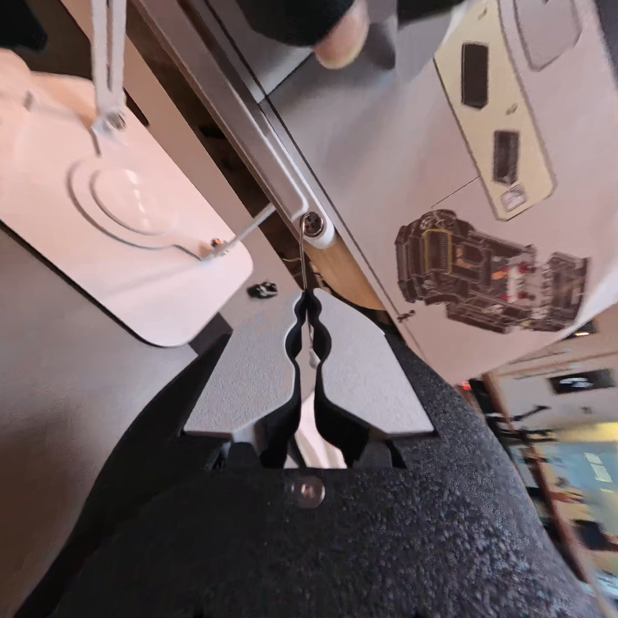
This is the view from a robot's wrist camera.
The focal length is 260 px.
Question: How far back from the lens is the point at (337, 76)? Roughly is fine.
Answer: 0.10 m

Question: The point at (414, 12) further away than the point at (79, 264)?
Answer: nope

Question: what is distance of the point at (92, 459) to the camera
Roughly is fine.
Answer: 0.15 m

